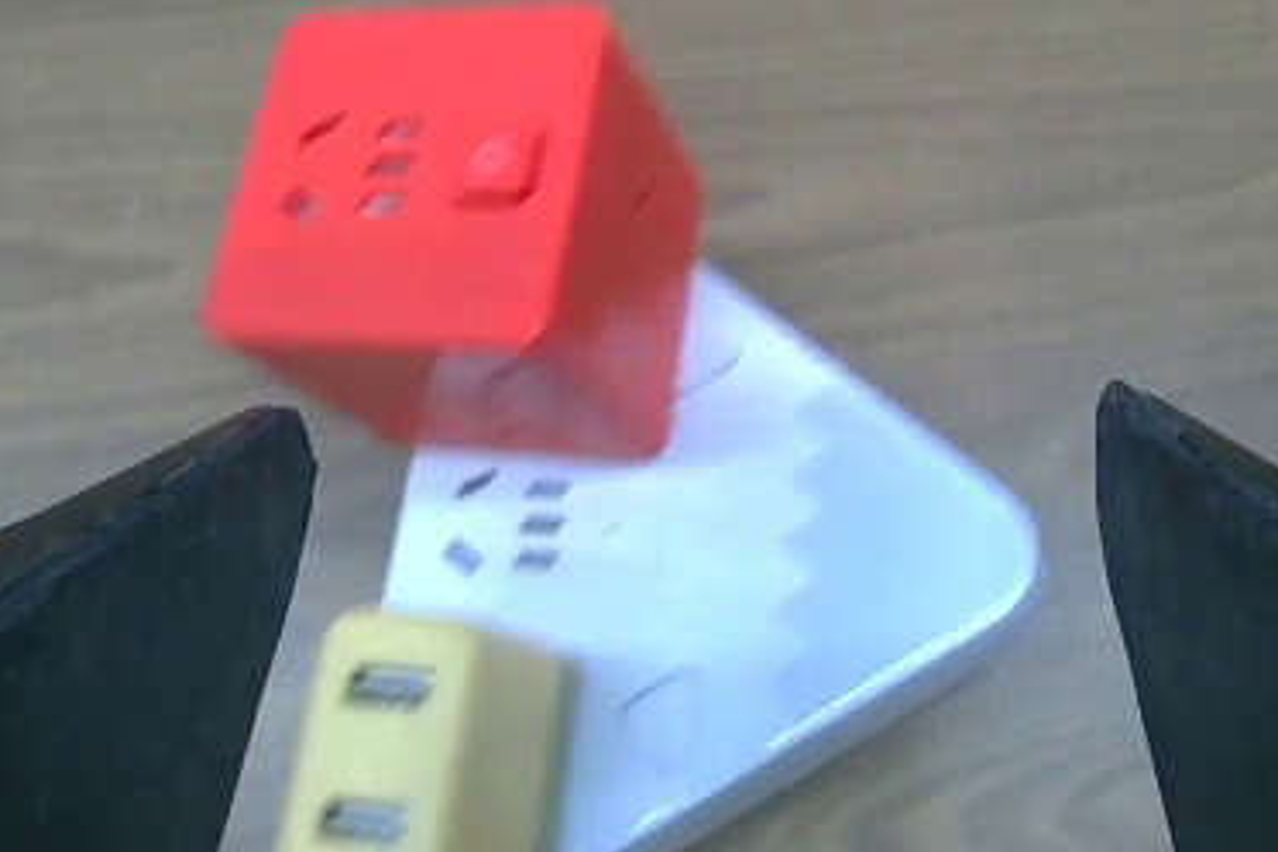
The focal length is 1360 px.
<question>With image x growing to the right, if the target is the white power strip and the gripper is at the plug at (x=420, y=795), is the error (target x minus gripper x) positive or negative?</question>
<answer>positive</answer>
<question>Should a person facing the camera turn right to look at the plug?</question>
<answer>yes</answer>
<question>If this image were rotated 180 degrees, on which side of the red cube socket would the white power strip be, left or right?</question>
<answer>left</answer>
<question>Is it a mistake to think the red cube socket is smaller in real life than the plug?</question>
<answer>yes</answer>
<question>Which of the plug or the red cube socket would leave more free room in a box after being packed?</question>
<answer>the plug</answer>
